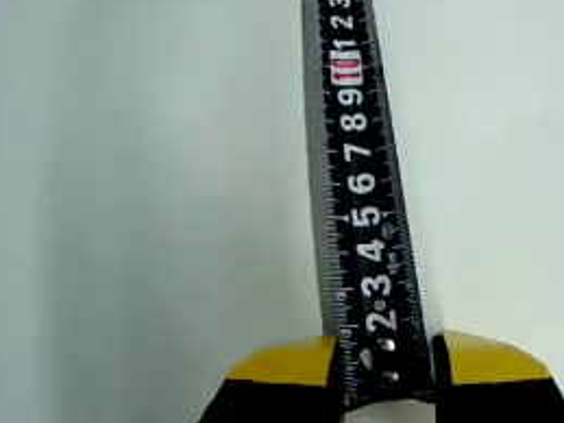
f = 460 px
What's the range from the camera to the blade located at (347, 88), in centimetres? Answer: Approximately 14.4 centimetres.
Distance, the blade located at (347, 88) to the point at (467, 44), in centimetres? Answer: Approximately 5.2 centimetres.
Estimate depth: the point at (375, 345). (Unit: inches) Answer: Approximately 4.8 inches.
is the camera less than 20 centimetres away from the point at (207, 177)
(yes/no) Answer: Yes.
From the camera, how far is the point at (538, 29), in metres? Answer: Approximately 0.148 metres.
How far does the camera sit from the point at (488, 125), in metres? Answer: Approximately 0.143 metres.
